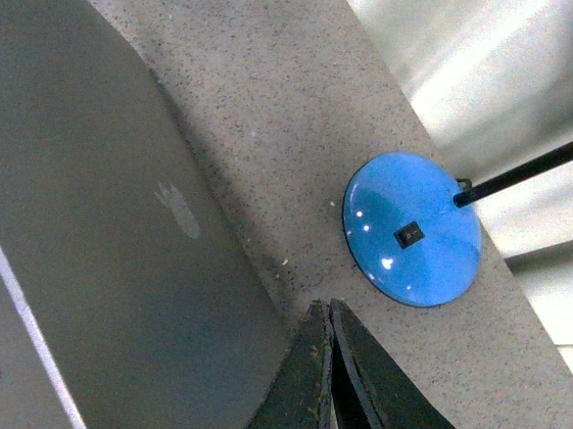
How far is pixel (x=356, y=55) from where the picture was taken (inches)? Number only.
16.7
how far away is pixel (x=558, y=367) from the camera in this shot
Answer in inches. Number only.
15.0
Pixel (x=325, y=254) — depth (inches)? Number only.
12.9
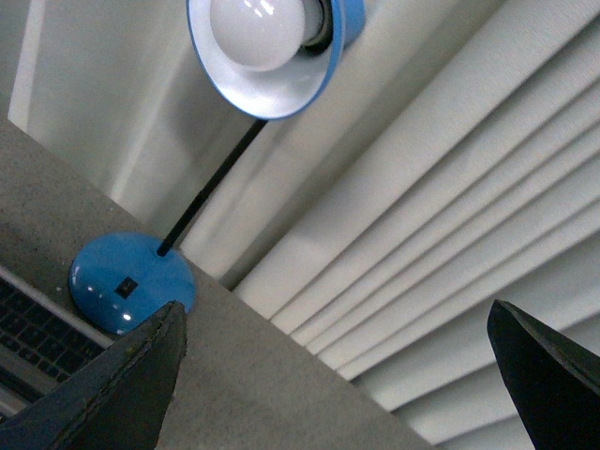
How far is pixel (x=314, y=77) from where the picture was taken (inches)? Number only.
10.3
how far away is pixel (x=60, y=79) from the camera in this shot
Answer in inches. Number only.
17.5
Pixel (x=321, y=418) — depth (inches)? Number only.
19.0
